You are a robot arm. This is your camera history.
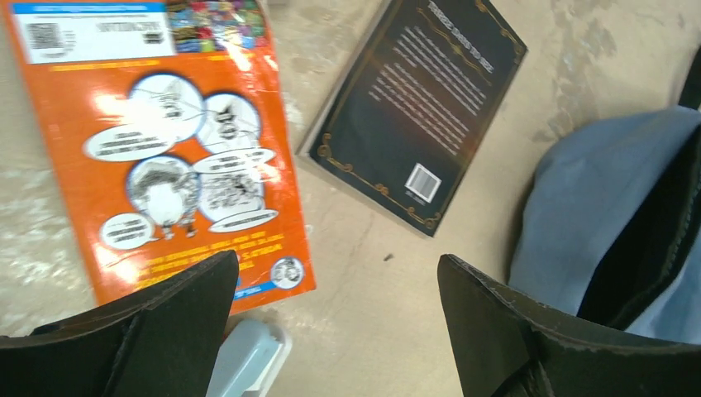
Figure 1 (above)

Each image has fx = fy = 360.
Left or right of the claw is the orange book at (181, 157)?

left

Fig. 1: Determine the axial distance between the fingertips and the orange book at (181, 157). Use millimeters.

79 mm

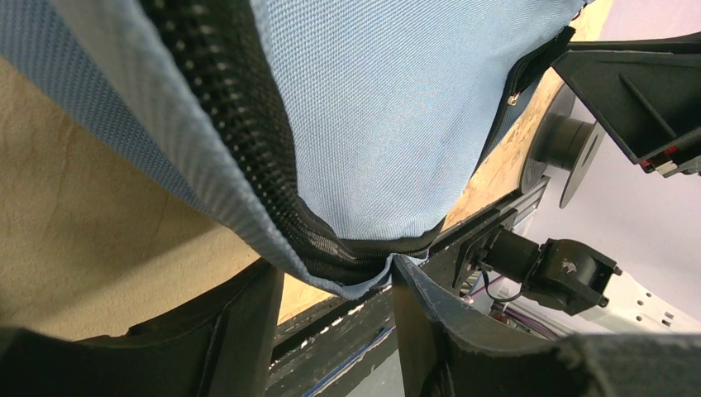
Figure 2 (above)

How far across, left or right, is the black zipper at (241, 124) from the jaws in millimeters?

13 mm to the left

